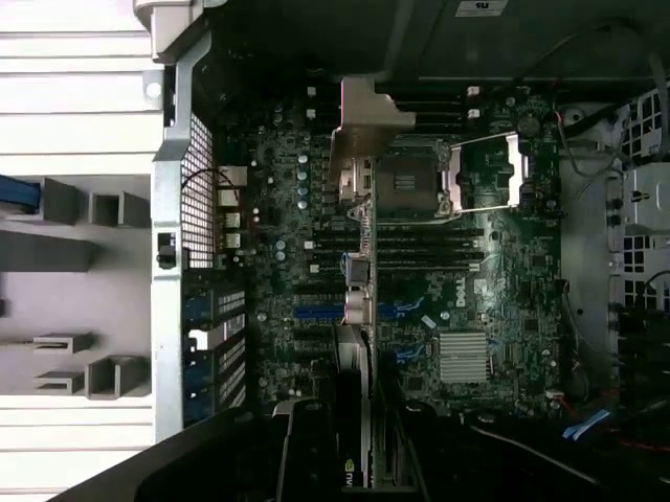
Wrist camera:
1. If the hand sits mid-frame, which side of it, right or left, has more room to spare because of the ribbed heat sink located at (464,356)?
Left
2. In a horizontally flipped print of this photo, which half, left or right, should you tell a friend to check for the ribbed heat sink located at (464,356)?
Left
